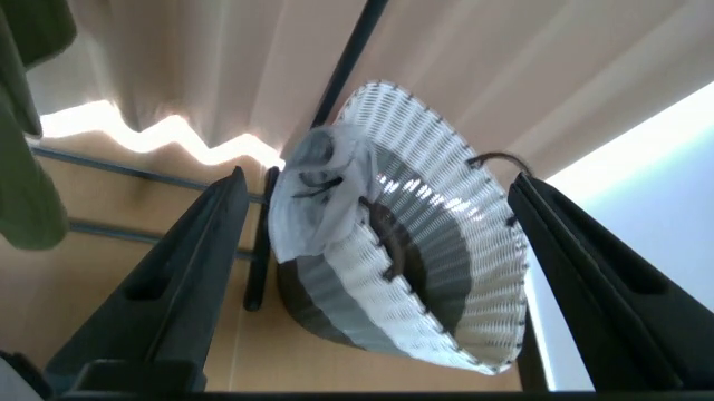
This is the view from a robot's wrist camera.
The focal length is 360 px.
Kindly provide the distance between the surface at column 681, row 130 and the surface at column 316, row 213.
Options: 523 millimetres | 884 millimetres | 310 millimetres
884 millimetres

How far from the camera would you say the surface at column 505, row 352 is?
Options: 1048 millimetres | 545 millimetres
545 millimetres

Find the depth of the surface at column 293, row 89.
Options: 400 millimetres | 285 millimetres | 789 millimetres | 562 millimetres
789 millimetres

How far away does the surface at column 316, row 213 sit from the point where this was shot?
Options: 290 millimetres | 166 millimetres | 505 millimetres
505 millimetres

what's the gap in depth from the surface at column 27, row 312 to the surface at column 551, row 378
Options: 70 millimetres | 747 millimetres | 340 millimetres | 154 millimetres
340 millimetres

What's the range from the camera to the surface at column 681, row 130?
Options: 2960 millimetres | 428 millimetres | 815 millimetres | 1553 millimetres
815 millimetres

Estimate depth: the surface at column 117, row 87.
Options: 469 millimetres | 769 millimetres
769 millimetres

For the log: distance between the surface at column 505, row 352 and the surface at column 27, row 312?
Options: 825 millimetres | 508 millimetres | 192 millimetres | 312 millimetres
825 millimetres

